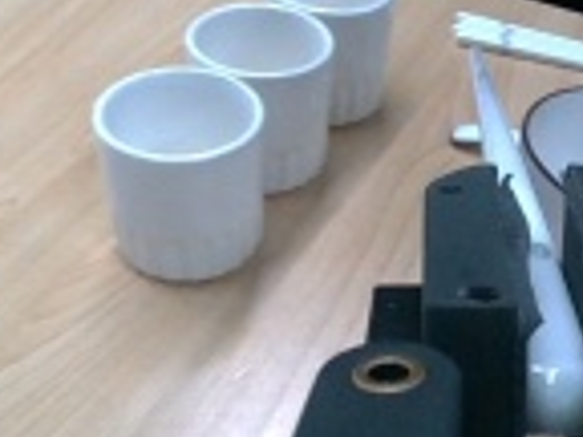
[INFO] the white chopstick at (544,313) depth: 9.5 cm
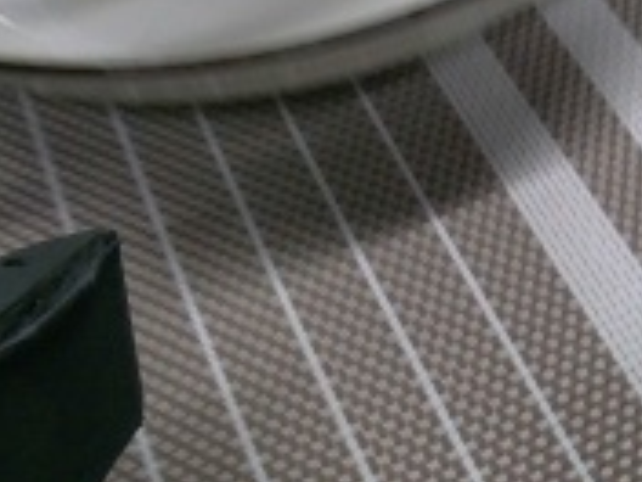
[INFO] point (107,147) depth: 13.9 cm
